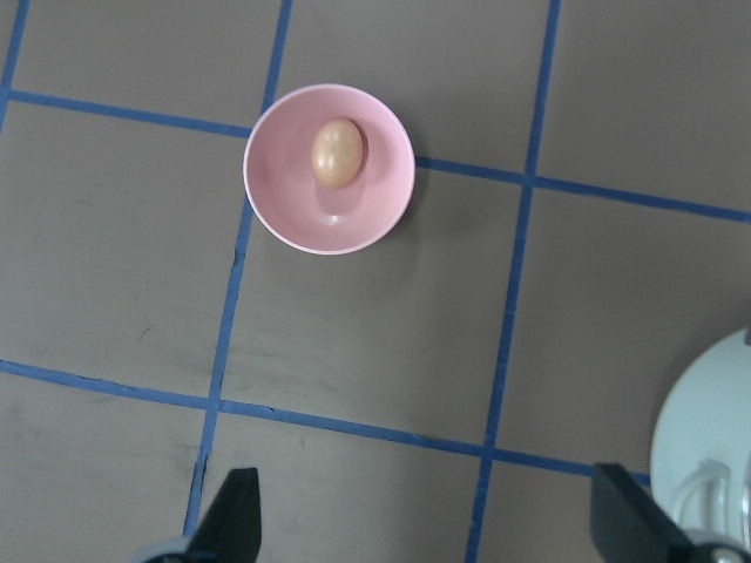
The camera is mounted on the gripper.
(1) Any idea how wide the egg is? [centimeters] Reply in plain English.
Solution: Something like 4.3 centimetres.
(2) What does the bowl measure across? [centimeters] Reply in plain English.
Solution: 13.6 centimetres wide.
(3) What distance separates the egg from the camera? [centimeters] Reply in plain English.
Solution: Somewhere near 44.7 centimetres.
